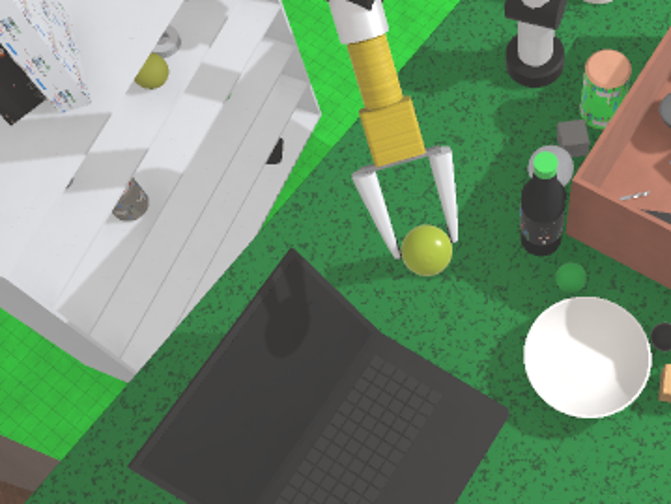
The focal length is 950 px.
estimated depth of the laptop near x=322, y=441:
129 centimetres
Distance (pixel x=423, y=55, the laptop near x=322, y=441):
64 centimetres
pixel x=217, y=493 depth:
123 centimetres
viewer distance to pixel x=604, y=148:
126 centimetres
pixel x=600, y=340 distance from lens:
128 centimetres
